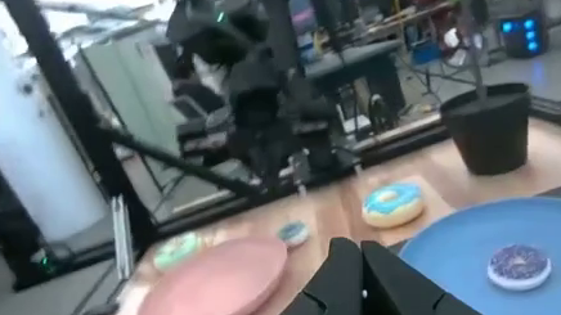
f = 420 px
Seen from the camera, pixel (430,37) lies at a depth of 4091 mm.
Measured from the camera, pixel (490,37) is 4107 mm away.
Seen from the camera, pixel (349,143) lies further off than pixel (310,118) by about 292 mm.
